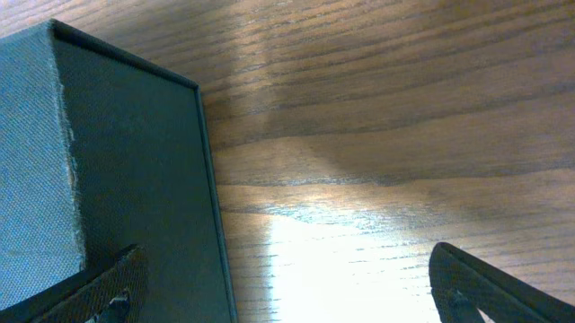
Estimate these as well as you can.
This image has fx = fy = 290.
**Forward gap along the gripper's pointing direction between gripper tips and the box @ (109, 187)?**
1.0 centimetres

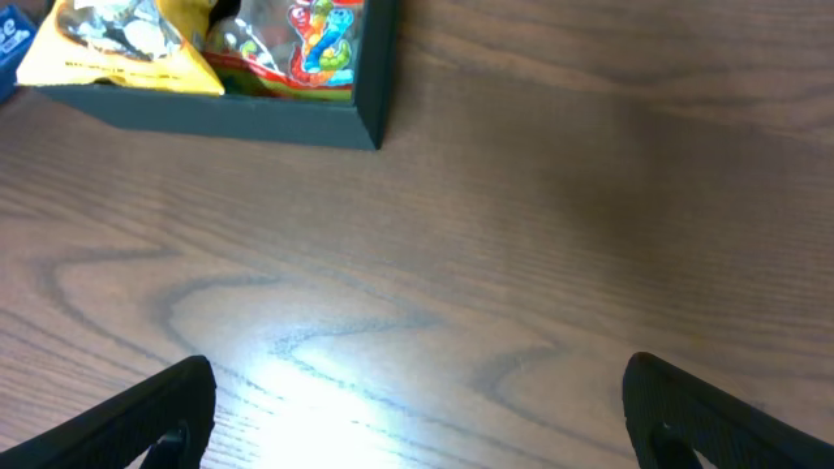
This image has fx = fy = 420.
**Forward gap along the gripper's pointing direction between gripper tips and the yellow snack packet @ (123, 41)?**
19.1 centimetres

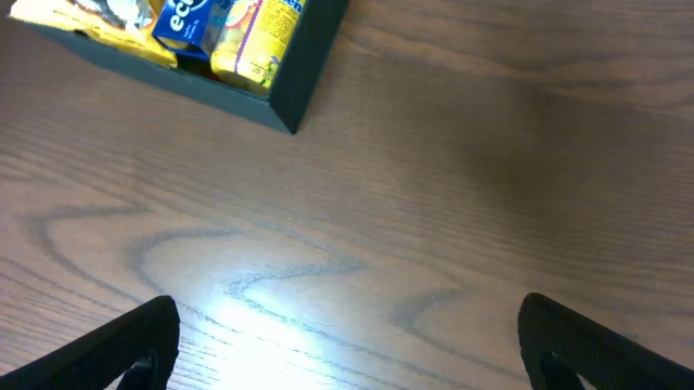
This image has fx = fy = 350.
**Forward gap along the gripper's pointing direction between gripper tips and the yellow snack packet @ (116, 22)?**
19.9 centimetres

